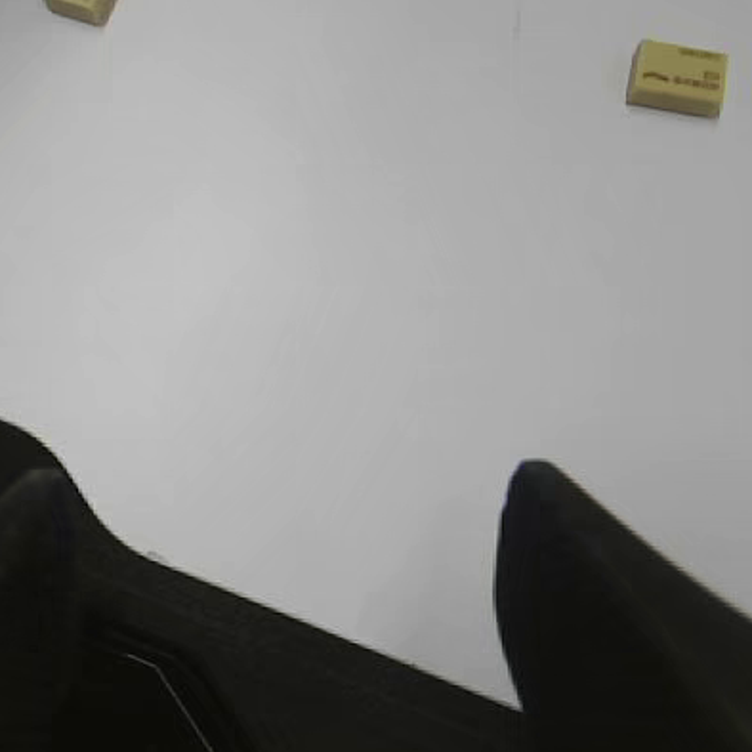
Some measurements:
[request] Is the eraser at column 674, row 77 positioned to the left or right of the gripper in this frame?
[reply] right
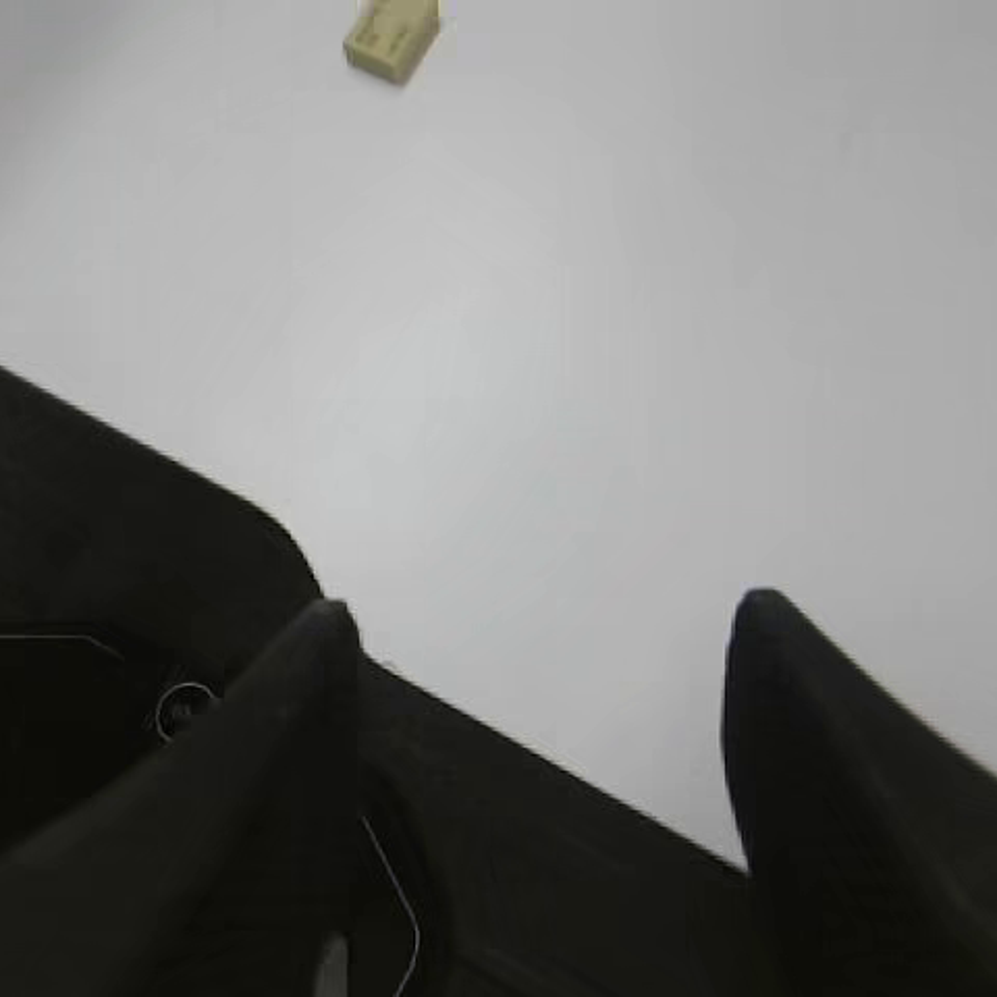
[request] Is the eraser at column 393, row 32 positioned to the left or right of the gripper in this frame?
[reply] left
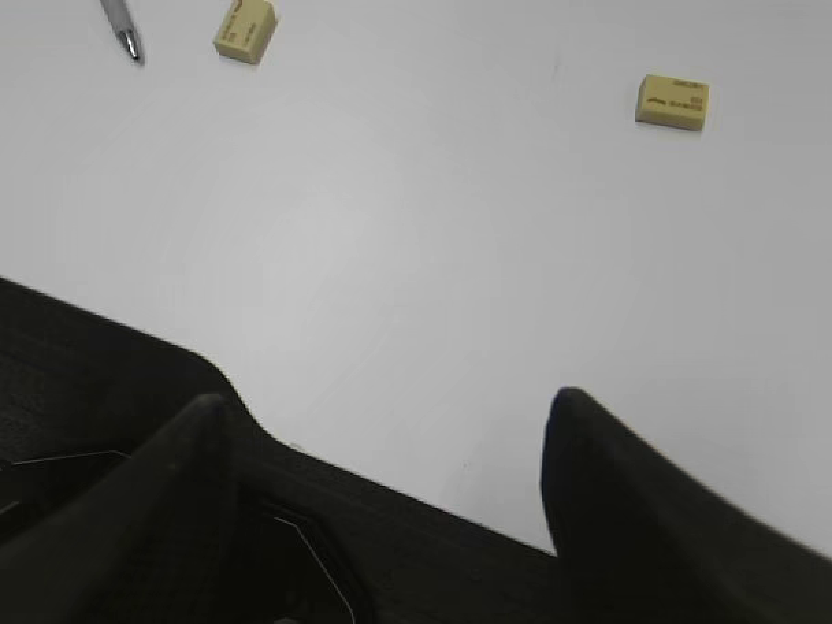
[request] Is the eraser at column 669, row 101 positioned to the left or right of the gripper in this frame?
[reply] right
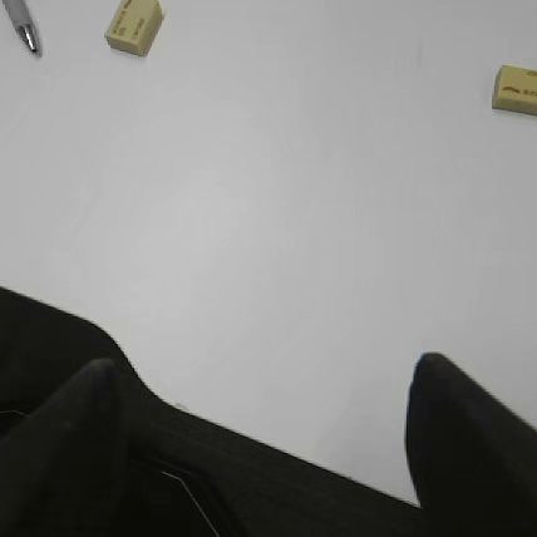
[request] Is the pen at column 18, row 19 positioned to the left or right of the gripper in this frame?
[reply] left
